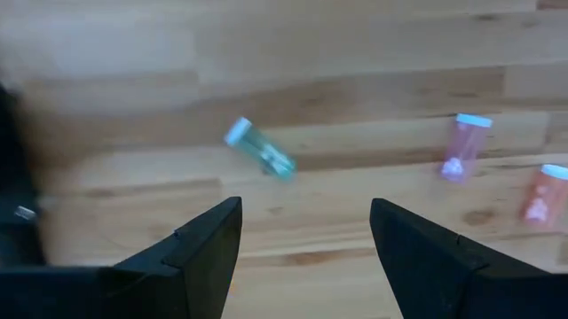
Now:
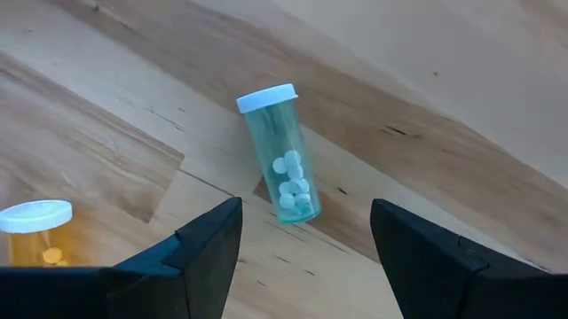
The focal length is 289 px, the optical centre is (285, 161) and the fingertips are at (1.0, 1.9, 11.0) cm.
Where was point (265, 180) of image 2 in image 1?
[262, 166]
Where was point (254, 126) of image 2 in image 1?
[239, 145]
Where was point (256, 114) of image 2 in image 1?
[237, 141]
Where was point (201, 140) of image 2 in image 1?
[219, 167]
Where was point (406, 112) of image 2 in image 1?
[309, 89]
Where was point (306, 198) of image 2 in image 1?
[286, 162]
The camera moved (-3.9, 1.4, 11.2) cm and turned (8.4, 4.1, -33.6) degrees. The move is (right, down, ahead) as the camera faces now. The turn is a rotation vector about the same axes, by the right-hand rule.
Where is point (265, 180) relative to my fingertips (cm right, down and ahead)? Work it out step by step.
Same point in image 1: (262, 166)
Lens distortion: small
Without the rotation = (262, 166) rotated by (-8.4, -4.1, 33.6) degrees = (231, 187)
Parallax in x = 231 - 265 = -34 px
Pixels from centre = 231 - 285 = -54 px
Depth = (focal length × move right - pixels from centre × move ahead) / parallax = (289 × (-3.9) - (-54) × 11.2) / (-34) = (-1127.1 - (-604.8)) / (-34) = -522.3 / (-34) = 15.4 cm
Right of the camera = (x - centre x) × depth / focal length = (265 - 285) × 15.4 / 289 = -1.1 cm
Down from the camera = (y - centre y) × depth / focal length = (180 - 161) × 15.4 / 289 = 1.0 cm
Offset = (right, down, depth) - fingertips = (-1.1, 1.0, 15.4) - (1.0, 1.9, 11.0) = (-2.1, -0.9, 4.4) cm
Would closing now pinch that exact spot? no
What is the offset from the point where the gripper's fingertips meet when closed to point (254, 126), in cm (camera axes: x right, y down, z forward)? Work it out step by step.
Same point in image 1: (239, 145)
Lens distortion: small
Without the rotation = (239, 145) rotated by (-8.4, -4.1, 33.6) degrees = (224, 156)
Parallax in x = 224 - 254 = -30 px
Pixels from centre = 224 - 285 = -61 px
Depth = (focal length × move right - pixels from centre × move ahead) / parallax = (289 × (-3.9) - (-61) × 11.2) / (-30) = (-1127.1 - (-683.2)) / (-30) = -443.9 / (-30) = 14.8 cm
Right of the camera = (x - centre x) × depth / focal length = (254 - 285) × 14.8 / 289 = -1.6 cm
Down from the camera = (y - centre y) × depth / focal length = (126 - 161) × 14.8 / 289 = -1.8 cm
Offset = (right, down, depth) - fingertips = (-1.6, -1.8, 14.8) - (1.0, 1.9, 11.0) = (-2.6, -3.7, 3.8) cm
Would closing now pinch that exact spot? no
